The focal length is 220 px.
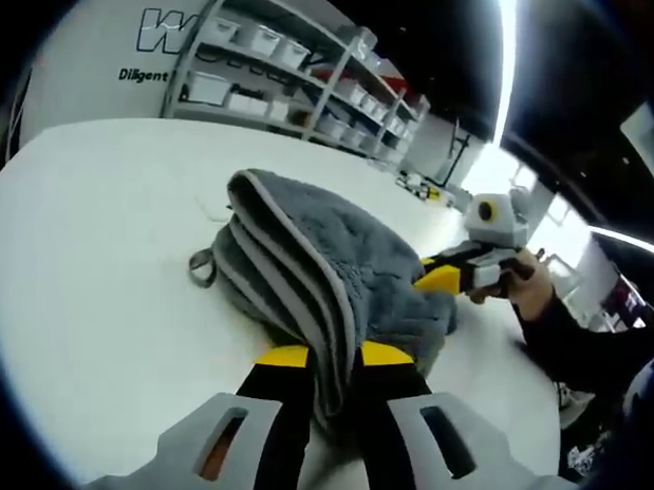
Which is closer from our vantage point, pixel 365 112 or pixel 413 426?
pixel 413 426

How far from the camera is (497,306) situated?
36.3 cm

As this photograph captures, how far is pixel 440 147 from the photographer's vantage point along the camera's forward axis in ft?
16.317

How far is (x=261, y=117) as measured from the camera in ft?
7.168

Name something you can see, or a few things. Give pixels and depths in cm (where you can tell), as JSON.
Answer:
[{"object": "dark sleeve", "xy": [580, 340]}, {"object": "white table", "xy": [95, 267]}, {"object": "grey fluffy towel", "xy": [337, 256], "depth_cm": 13.0}]

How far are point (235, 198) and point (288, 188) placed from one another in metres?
0.035

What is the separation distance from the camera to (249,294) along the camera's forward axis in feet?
0.408

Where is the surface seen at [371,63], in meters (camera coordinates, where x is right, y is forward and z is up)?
(0.601, 2.302, 2.502)

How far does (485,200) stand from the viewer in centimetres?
22.8

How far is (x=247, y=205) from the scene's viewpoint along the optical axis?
0.409 feet

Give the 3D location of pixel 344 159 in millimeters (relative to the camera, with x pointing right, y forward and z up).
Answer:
(86, 1026, 410)

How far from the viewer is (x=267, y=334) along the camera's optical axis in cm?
14.2

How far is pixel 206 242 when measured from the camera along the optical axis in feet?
0.614

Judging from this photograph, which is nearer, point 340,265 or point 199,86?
point 340,265

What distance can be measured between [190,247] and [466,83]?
5.072m

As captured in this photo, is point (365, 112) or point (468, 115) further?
point (468, 115)

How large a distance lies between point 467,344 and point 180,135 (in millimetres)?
697

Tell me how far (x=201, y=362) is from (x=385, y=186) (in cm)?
88.2
